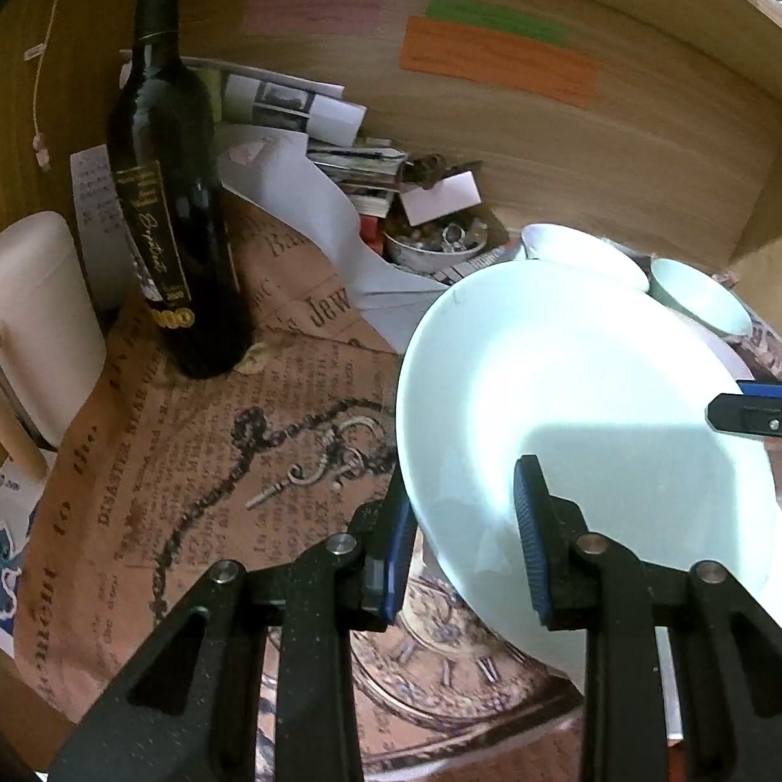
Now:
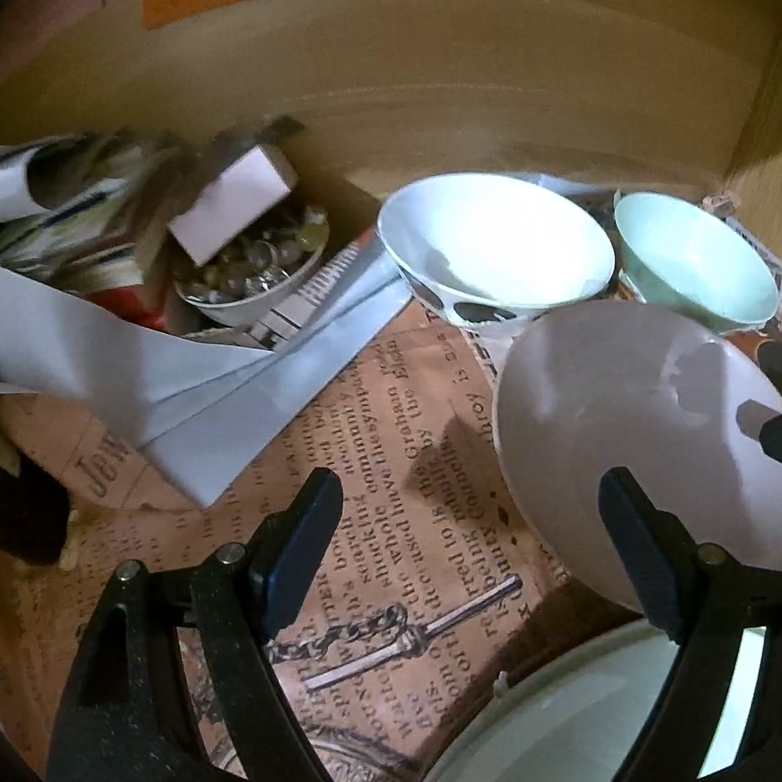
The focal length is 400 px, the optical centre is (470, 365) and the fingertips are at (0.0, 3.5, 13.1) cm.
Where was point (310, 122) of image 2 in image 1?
[483, 169]
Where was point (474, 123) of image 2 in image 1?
[574, 198]
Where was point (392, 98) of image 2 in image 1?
[532, 169]
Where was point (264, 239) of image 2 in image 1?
[454, 225]
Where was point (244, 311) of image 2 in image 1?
[434, 260]
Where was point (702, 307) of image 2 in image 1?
[698, 317]
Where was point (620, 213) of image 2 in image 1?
[656, 266]
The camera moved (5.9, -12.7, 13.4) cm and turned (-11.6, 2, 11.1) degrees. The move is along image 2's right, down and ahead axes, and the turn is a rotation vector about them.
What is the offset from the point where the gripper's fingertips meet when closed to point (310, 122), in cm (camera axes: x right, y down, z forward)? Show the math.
In image 1: (483, 169)
Lens distortion: too large to triangulate
Depth by eye ≈ 21.7 cm
Right of the camera ≈ -10.8 cm
Down from the camera ≈ -16.4 cm
From the fingertips = (right, down, depth) − fingertips = (-10.8, -16.4, 21.7) − (0.0, 3.5, 13.1) = (-10.8, -19.9, 8.6) cm
Would the fingertips close on that exact spot? no
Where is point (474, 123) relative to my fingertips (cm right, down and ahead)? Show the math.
In image 1: (574, 198)
Lens distortion: too large to triangulate
Depth by eye ≈ 25.6 cm
Right of the camera ≈ 0.3 cm
Down from the camera ≈ -17.9 cm
From the fingertips = (right, down, depth) − fingertips = (0.3, -17.9, 25.6) − (0.0, 3.5, 13.1) = (0.3, -21.4, 12.5) cm
Would the fingertips close on that exact spot? no
